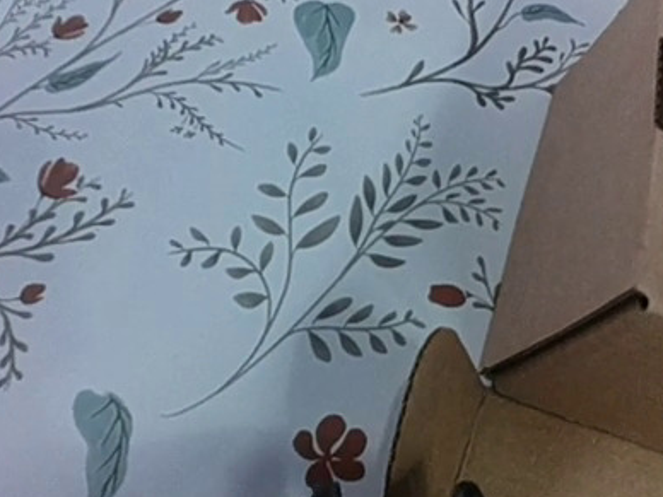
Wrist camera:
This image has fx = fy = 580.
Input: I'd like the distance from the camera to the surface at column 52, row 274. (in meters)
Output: The camera is 0.127 m from the surface at column 52, row 274.
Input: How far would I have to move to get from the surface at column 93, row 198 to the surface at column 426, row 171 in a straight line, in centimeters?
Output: Around 8.7 cm, point to point.
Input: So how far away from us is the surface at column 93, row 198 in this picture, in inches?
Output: I'd say 5.4 in.
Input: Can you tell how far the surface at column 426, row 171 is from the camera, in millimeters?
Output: The depth is 155 mm.
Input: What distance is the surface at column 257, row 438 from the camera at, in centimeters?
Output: Looks like 12.0 cm.
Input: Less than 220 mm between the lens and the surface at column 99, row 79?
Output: yep
